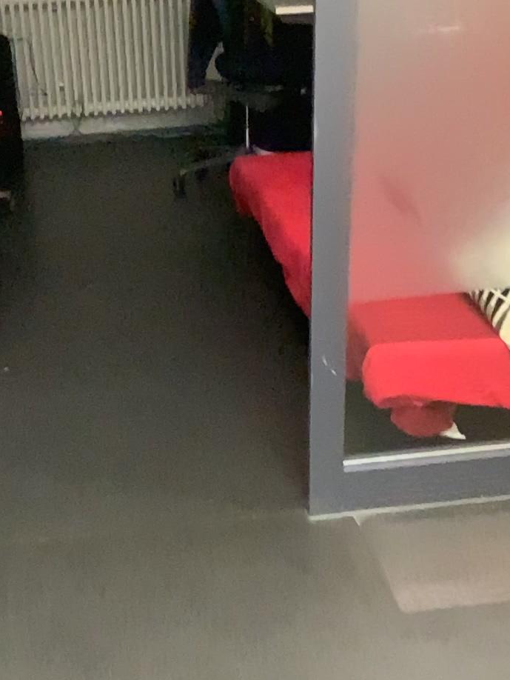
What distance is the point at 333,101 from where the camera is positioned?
2409 mm

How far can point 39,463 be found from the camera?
9.78 ft

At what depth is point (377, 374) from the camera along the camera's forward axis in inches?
107

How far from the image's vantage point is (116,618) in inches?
93.3

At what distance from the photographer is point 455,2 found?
7.68 ft

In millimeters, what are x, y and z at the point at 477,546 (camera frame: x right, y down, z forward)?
(489, 453, 2584)

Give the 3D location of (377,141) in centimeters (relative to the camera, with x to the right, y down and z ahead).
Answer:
(24, -39, 242)

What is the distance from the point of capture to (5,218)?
194 inches

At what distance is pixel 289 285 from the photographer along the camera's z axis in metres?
3.54

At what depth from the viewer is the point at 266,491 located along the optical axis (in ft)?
9.29

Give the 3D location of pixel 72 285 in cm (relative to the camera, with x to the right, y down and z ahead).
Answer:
(-65, -19, 424)

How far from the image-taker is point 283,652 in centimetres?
226
